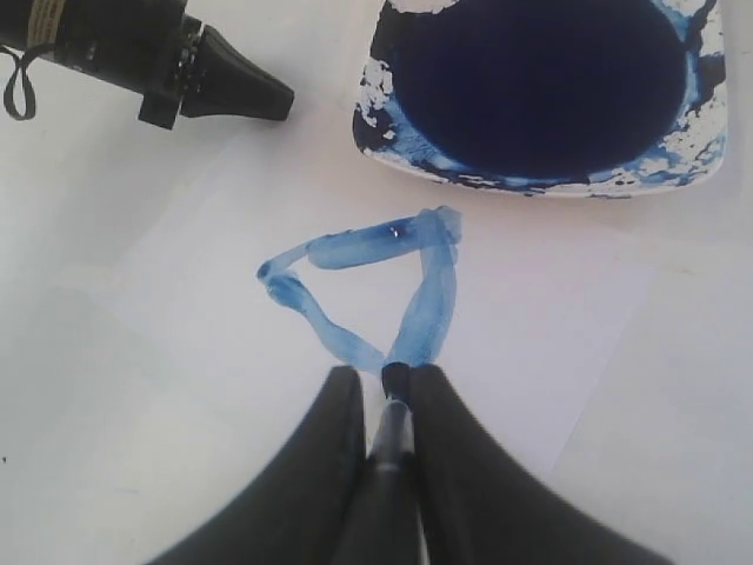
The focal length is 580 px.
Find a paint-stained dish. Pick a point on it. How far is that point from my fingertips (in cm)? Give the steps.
Where the fingertips would meet: at (383, 420), depth ≈ 12.0 cm
Paint-stained dish: at (530, 97), depth ≈ 39.7 cm
Ahead = object depth - fingertip depth = 39.7 - 12.0 = 27.7 cm
Right of the fingertips ≈ 10.4 cm
Down from the fingertips ≈ -14.3 cm
Straight-line distance = √(ahead² + right² + down²) = √(27.7² + 10.4² + (-14.3)²) = 32.9 cm
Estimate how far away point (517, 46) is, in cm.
42.0
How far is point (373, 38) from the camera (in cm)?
44.2
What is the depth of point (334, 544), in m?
0.070
